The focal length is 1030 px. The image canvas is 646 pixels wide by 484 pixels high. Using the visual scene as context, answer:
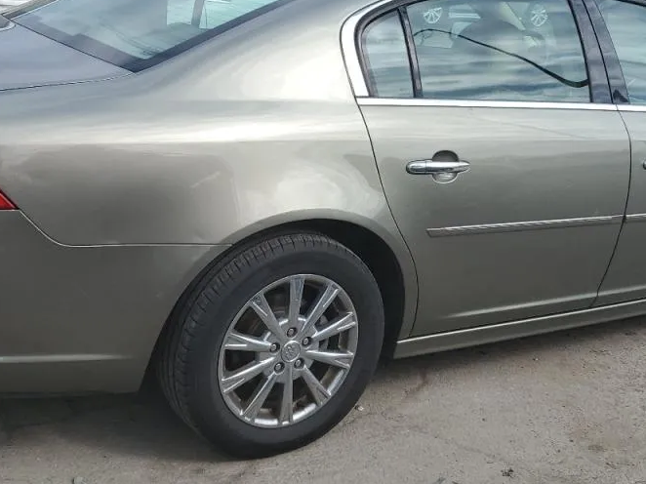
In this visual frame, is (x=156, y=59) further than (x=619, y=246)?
No

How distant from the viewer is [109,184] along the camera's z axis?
2.77 metres

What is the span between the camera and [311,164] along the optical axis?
3.06 metres

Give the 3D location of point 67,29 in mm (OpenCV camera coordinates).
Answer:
(-885, -737, 3579)

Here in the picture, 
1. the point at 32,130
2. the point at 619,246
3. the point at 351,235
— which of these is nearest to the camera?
the point at 32,130

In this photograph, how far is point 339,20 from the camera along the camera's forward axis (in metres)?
3.25

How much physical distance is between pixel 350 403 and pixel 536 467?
2.09 ft

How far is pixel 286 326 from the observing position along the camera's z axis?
3.15 meters

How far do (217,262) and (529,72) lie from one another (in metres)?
1.42

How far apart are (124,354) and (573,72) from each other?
1.94 m

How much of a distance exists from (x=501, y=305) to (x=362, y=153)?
89 cm

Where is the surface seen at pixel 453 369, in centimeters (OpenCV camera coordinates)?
(51, 50, 407)

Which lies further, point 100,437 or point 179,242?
point 100,437

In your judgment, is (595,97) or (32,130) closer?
(32,130)

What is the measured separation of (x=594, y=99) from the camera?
377 centimetres

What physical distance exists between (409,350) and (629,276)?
1.02 m

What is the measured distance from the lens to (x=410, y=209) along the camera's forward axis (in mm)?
3276

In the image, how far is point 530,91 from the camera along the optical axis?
3635 mm

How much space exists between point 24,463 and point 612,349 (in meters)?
2.45

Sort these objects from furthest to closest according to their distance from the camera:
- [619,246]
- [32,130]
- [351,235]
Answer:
[619,246], [351,235], [32,130]

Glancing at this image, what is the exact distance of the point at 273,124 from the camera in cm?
302

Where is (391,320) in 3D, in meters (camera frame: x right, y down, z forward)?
(0.23, 0.27, 3.50)

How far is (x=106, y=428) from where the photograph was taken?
3422 mm
